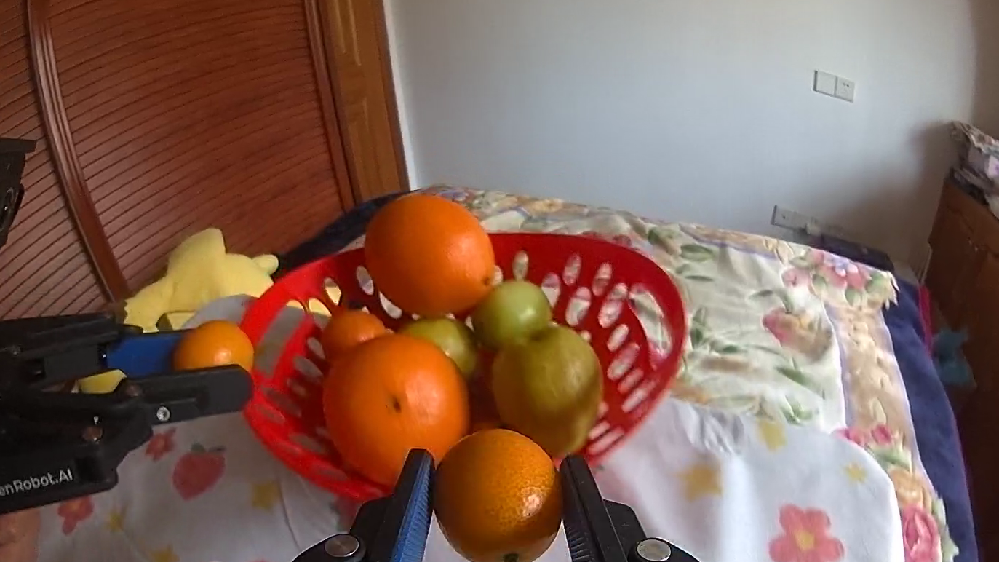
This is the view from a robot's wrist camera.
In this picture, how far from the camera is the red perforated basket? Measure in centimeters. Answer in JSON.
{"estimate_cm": 28.8}
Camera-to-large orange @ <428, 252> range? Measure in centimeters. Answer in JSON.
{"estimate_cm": 25.9}
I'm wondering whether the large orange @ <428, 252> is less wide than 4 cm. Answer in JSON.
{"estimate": false}
